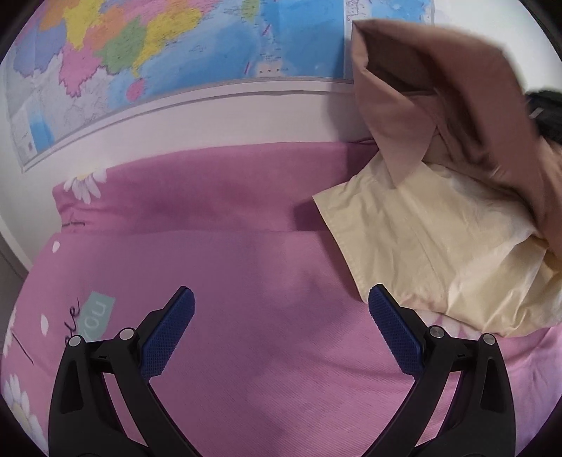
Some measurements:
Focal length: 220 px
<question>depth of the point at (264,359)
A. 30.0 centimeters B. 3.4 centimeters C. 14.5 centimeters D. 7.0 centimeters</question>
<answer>C. 14.5 centimeters</answer>
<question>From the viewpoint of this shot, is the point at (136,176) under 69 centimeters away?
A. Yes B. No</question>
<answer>A. Yes</answer>
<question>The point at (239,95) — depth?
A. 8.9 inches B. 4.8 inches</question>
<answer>A. 8.9 inches</answer>
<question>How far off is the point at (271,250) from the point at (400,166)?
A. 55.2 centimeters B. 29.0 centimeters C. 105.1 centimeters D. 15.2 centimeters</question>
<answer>D. 15.2 centimeters</answer>
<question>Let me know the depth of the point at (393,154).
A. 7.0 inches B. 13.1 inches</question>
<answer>A. 7.0 inches</answer>
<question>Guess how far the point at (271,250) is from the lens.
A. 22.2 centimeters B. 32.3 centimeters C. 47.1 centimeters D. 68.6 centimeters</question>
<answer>A. 22.2 centimeters</answer>
